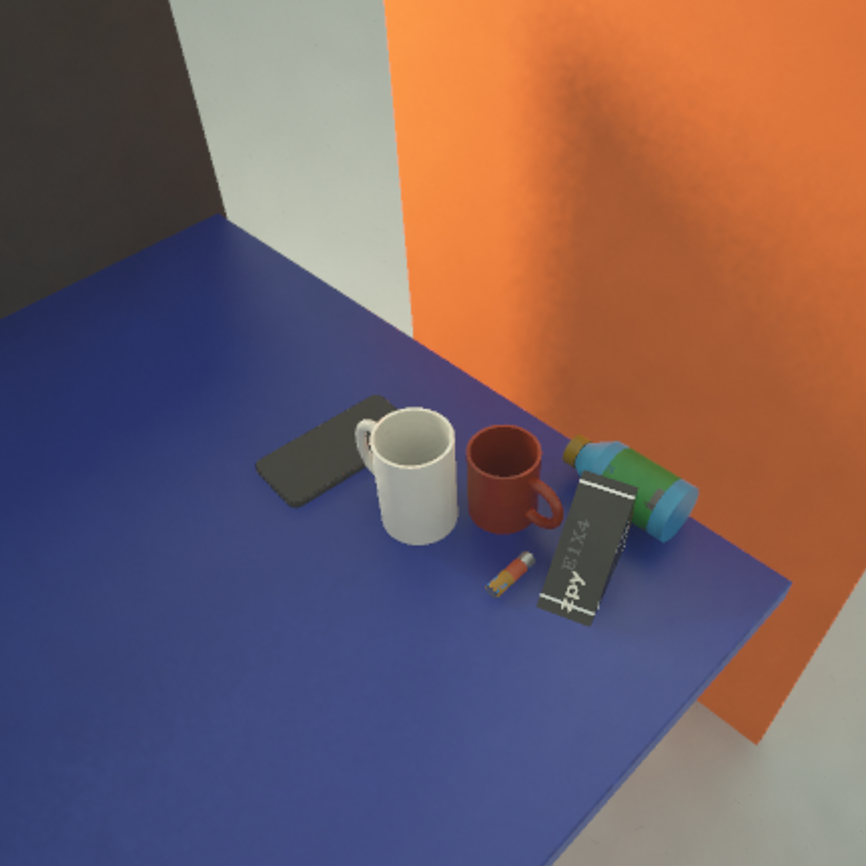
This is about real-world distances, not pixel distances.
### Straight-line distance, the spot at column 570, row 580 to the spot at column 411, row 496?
Around 15.1 cm.

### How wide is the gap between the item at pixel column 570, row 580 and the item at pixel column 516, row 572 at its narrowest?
Around 1.7 cm.

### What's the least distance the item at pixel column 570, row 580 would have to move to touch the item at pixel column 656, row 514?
Around 0.8 cm.

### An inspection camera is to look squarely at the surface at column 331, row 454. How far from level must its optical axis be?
Around 90 degrees.

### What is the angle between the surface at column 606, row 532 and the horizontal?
Around 39 degrees.

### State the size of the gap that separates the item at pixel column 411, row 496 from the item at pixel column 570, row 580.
Around 10.1 cm.

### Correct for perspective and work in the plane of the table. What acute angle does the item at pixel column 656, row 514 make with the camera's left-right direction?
Around 45 degrees.

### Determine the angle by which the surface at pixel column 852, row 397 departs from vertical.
Around 0 degrees.

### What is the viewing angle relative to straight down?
Around 45 degrees.

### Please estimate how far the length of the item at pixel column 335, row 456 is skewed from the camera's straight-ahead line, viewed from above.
Around 54 degrees.

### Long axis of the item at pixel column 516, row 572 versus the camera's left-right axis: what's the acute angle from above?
Around 45 degrees.

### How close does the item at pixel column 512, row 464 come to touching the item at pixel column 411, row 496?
Around 1.0 cm.

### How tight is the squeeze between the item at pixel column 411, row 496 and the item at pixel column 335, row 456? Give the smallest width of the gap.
Around 2.8 cm.

